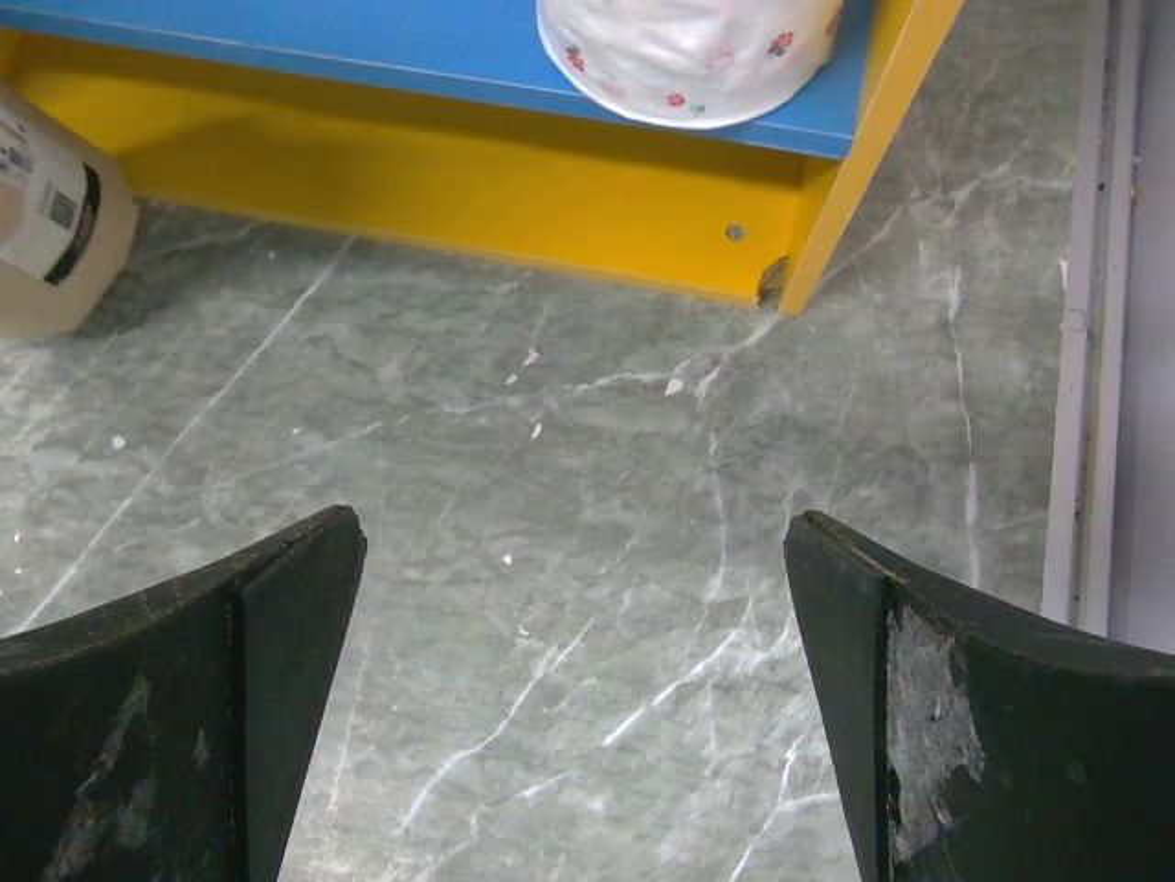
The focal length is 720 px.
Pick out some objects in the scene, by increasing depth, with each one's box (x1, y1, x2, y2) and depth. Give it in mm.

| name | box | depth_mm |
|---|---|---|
| translucent plastic bottle | [0, 85, 138, 336] | 328 |
| yellow and blue shelf | [0, 0, 962, 312] | 417 |

